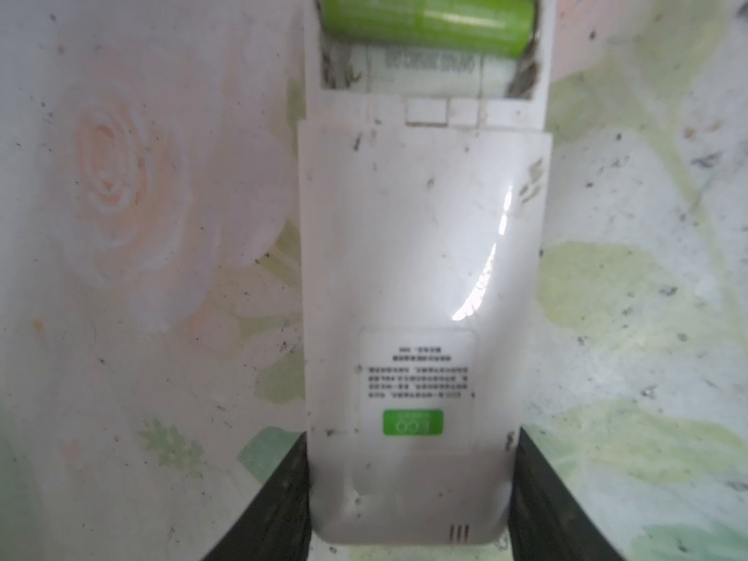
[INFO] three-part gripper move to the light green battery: 16 millimetres to the right, 101 millimetres up and 19 millimetres forward
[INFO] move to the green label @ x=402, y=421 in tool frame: 2 millimetres to the left, 21 millimetres up and 7 millimetres back
